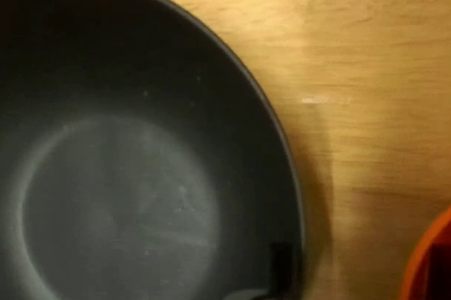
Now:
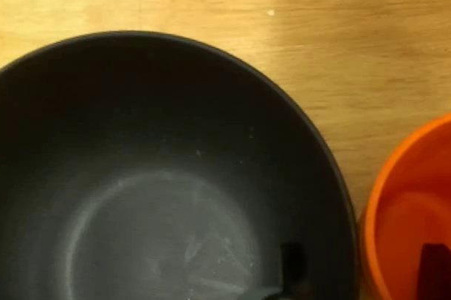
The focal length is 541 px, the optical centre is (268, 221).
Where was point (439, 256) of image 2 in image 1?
on the gripper
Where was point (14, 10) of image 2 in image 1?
out of view
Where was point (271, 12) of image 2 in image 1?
out of view
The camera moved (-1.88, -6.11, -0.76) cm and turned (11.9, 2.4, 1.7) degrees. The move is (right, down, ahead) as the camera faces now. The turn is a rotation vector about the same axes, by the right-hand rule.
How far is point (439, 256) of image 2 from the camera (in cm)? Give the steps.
Match in image 1: it moves with the camera, so can't triangulate
Depth by eye ≈ 15.5 cm
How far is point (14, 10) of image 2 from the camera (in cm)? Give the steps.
Match in image 1: out of view, so can't triangulate
Depth by eye ≈ 27.7 cm
